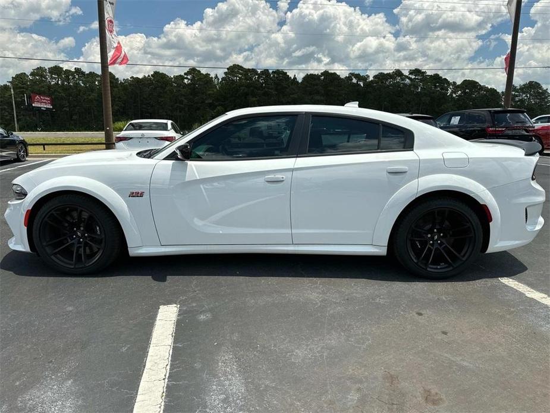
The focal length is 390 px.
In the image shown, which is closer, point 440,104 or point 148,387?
point 148,387

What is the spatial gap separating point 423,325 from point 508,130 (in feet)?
39.3

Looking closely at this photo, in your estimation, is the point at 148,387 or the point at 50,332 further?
the point at 50,332

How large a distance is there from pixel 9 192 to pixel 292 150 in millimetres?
6905

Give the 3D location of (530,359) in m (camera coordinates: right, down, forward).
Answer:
(1.59, 0.95, 2.46)

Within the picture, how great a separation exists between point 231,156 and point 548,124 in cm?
1689

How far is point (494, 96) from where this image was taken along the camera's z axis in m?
60.3

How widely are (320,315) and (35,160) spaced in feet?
49.6

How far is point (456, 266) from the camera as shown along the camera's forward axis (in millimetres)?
3627

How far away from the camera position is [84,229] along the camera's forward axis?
146 inches

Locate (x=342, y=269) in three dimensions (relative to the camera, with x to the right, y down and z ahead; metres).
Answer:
(0.67, 0.62, 3.89)

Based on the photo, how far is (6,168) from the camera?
40.1ft

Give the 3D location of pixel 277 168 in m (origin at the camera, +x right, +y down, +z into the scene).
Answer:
(0.03, -0.33, 3.47)

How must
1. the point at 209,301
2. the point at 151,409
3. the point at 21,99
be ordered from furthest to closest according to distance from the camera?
the point at 21,99 > the point at 209,301 > the point at 151,409

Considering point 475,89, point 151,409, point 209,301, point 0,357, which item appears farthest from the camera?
point 475,89

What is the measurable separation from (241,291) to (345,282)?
95 cm

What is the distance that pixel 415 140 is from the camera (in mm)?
3592

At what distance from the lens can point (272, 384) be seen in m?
2.21

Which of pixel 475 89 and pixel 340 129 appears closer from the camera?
pixel 340 129

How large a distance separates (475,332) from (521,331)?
1.08 feet

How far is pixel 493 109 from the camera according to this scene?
41.4ft

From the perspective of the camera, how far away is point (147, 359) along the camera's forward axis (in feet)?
8.01

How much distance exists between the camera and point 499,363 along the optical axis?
2422mm
